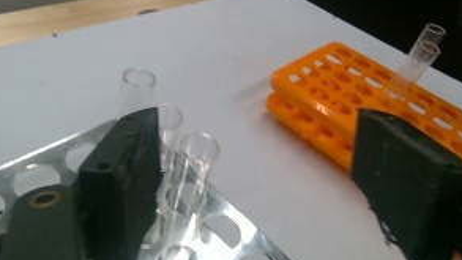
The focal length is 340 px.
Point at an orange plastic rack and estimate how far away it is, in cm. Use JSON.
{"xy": [331, 82], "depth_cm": 31.0}
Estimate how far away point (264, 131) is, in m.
0.312
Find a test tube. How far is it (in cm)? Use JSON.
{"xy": [137, 85], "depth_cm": 15.2}
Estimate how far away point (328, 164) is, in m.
0.297
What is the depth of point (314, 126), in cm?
29.7
